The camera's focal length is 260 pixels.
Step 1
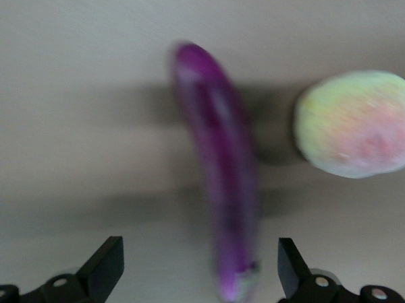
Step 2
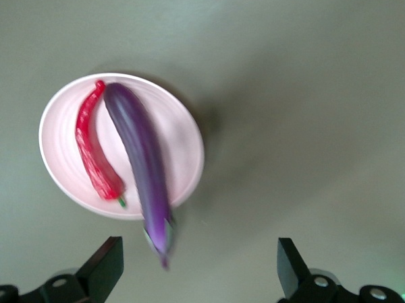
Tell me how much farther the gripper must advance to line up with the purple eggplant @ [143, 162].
0.151 meters
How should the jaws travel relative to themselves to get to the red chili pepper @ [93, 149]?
left 0.150 meters, then up 0.041 meters, then forward 0.174 meters
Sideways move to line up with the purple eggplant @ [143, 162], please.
left 0.080 meters
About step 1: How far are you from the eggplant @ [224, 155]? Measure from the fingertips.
0.058 meters
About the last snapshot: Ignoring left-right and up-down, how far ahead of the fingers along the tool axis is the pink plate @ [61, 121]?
0.167 meters
